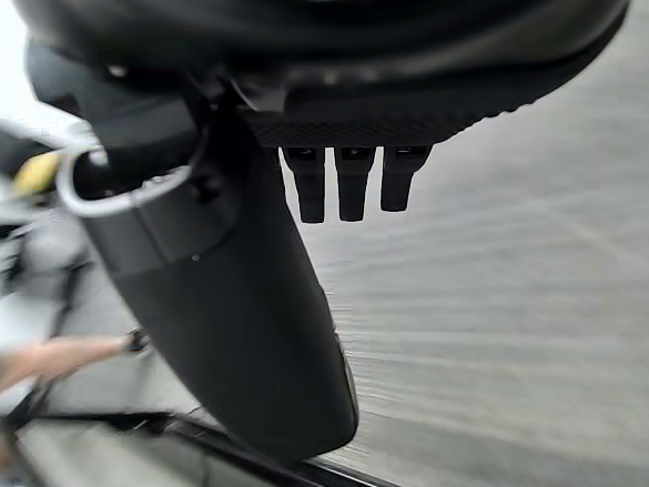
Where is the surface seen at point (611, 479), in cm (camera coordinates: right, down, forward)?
(23.4, 19.3, 25.3)

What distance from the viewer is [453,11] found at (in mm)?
42

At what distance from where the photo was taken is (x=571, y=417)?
0.927ft

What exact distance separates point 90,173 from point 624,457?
0.393 metres

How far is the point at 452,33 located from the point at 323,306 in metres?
0.054

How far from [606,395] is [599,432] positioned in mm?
31

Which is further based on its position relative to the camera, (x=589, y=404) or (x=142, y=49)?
(x=589, y=404)

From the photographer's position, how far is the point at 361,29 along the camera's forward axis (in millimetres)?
44

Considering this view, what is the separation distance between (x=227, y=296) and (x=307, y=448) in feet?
0.172

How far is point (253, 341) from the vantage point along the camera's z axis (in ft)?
0.207

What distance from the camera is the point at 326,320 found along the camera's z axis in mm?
75

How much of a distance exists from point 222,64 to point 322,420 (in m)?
0.077

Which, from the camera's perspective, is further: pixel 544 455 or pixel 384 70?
pixel 544 455

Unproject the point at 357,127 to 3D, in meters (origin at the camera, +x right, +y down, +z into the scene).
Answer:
(0.007, -0.025, 0.070)

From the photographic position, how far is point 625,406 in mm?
267

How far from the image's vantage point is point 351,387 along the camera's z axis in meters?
0.097

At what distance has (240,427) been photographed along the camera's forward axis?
73mm

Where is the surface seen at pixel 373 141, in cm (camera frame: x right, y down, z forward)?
(1.1, -2.4, 7.8)

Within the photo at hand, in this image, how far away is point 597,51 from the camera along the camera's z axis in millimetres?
44
